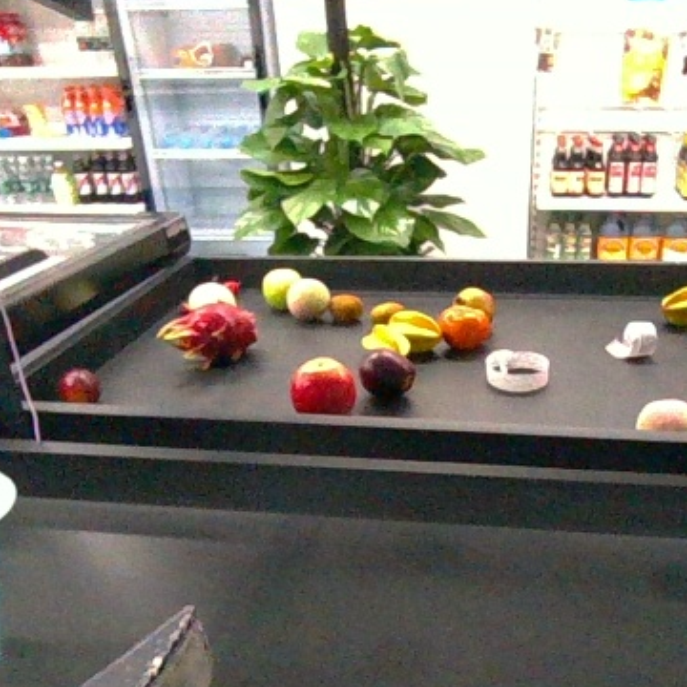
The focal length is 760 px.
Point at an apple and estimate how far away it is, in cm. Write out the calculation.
Pixel: (321, 380)
Edges: (291, 385), (355, 385)
Size in the image = 355 − 291 = 64 px
True size ≈ 9.1 cm
Depth = focal length × true size / size in the image = 760 × 9.1 / 64 = 108.1 cm
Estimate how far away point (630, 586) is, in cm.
78.3
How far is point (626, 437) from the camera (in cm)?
89.8
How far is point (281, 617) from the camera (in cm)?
75.5
